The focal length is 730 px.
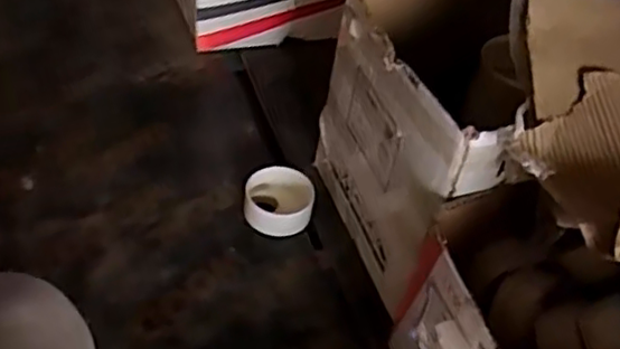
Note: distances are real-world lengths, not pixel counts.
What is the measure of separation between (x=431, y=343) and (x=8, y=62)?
102.6 cm

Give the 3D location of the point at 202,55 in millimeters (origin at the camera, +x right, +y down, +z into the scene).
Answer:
(-209, -230, 1405)

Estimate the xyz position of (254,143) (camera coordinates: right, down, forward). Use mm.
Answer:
(-96, -53, 1257)

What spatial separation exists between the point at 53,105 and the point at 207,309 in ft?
1.738

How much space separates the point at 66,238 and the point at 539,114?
713 millimetres

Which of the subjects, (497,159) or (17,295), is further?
(497,159)

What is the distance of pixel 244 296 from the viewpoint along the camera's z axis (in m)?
1.040

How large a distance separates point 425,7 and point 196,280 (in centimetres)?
51.1

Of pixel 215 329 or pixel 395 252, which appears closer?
pixel 215 329

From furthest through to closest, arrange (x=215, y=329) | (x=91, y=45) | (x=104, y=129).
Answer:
(x=91, y=45)
(x=104, y=129)
(x=215, y=329)

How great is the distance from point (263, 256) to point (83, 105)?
1.511 feet

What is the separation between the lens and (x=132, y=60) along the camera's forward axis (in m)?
1.280

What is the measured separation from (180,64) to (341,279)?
56.0 cm

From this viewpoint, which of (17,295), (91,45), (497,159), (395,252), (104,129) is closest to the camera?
(17,295)

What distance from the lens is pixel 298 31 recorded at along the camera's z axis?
56.52 inches

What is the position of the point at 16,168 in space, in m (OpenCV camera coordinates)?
(-0.488, -0.010, 1.188)

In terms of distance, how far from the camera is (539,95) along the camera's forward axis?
0.790 metres

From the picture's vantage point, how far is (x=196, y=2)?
132.9 cm

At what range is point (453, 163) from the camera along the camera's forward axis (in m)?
0.809

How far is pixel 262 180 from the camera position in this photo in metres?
1.156

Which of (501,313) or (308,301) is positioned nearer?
(501,313)

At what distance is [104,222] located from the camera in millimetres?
1101

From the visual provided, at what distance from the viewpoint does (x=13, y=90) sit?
4.436 ft
